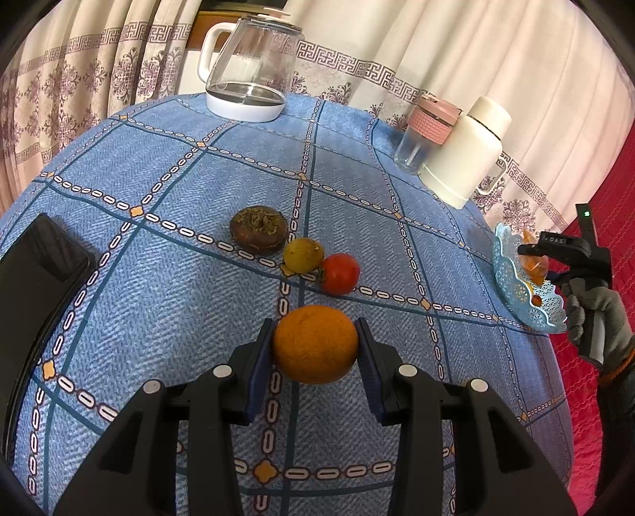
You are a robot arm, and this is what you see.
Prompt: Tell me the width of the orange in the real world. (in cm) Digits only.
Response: 3.6

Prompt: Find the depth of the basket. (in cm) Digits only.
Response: 22.9

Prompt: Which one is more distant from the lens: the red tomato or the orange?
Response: red tomato

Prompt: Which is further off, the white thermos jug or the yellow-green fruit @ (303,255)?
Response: white thermos jug

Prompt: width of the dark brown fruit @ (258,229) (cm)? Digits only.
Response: 4.1

